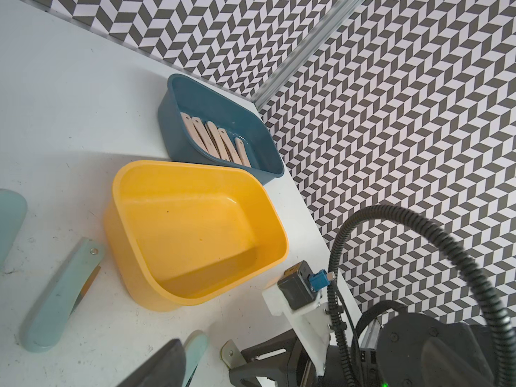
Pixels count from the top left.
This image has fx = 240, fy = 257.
Check whether the yellow box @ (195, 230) sits less than 7 inches away from the jaw tips.
A) No
B) Yes
=> A
